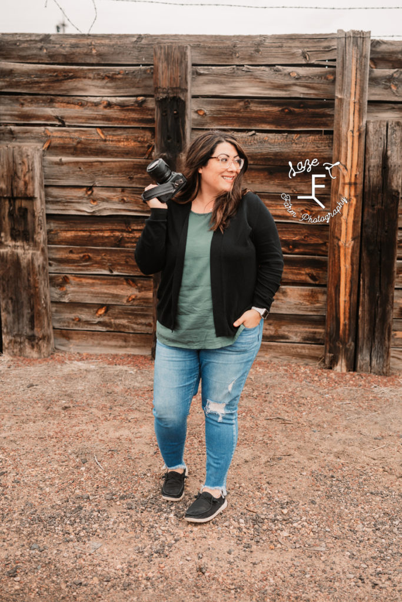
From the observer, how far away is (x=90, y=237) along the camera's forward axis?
215 inches

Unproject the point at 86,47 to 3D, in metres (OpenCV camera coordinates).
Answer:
(-1.02, -2.26, 5.16)

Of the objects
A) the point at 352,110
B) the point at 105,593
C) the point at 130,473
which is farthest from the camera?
the point at 352,110

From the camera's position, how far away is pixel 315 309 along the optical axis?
5336 millimetres

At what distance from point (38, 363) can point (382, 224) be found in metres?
3.37

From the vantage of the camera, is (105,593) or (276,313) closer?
(105,593)

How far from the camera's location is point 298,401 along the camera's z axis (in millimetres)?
4664

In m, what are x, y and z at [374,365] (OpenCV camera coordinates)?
(1.57, 0.59, 5.25)

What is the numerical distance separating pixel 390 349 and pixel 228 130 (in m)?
2.46

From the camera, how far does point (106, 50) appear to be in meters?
5.14

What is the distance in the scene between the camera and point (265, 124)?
201 inches

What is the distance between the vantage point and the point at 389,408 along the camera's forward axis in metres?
4.57

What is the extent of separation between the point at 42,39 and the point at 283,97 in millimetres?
2217

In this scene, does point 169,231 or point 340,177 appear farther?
point 340,177

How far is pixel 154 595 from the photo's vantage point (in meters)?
2.46

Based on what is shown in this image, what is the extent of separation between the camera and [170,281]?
9.34ft

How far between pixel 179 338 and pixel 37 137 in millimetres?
3316

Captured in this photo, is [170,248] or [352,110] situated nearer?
[170,248]

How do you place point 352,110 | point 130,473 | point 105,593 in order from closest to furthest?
point 105,593 → point 130,473 → point 352,110

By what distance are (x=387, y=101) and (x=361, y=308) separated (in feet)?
5.92

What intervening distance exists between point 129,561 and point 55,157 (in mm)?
3814

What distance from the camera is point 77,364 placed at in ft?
17.7

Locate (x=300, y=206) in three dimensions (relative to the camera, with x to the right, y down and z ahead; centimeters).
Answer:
(89, -86, 520)
